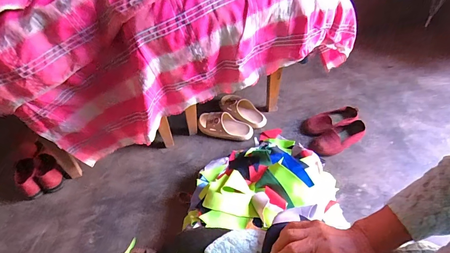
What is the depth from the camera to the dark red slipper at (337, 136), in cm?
107.8
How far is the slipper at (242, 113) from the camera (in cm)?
117.7
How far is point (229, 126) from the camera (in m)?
1.10
